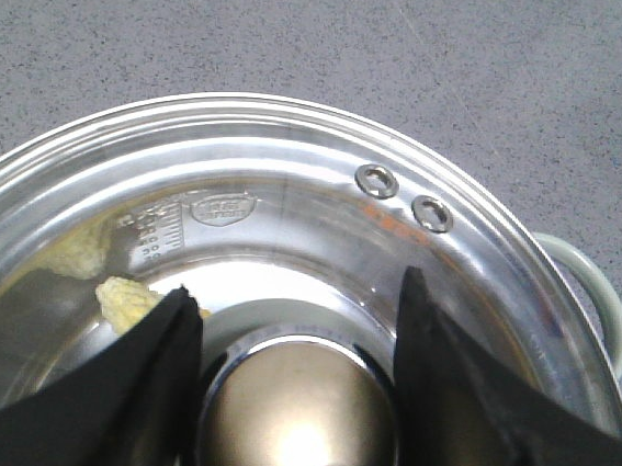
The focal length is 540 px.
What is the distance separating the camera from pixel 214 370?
106mm

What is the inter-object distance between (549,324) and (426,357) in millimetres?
116

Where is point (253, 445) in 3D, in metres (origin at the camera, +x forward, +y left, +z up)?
(0.097, 0.010, -0.037)

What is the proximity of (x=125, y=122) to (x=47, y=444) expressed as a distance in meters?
0.15

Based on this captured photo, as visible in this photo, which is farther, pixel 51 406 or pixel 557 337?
pixel 557 337

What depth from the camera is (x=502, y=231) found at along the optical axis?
0.20 meters

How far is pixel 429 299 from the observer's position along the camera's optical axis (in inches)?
4.37

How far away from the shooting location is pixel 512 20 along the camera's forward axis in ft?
1.54

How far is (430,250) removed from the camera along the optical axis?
0.22 meters

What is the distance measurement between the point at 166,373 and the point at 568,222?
36.1cm

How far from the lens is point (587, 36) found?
478 millimetres

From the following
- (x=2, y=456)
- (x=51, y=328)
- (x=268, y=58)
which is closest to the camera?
(x=2, y=456)

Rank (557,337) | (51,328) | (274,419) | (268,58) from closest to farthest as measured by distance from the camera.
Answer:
(274,419) < (557,337) < (51,328) < (268,58)

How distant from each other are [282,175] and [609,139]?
33.2 cm

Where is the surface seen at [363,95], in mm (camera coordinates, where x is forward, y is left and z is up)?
(403, -40, 104)

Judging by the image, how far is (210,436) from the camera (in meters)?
0.10

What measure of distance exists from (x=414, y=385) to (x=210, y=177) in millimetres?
129

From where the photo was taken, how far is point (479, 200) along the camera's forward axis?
0.21 meters

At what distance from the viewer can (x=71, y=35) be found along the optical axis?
379 mm

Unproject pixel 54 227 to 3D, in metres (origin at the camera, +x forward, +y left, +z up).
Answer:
(0.190, 0.090, 0.002)

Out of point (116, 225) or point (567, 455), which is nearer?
point (567, 455)

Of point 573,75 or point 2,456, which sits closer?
point 2,456

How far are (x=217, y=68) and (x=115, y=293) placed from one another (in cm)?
21.6
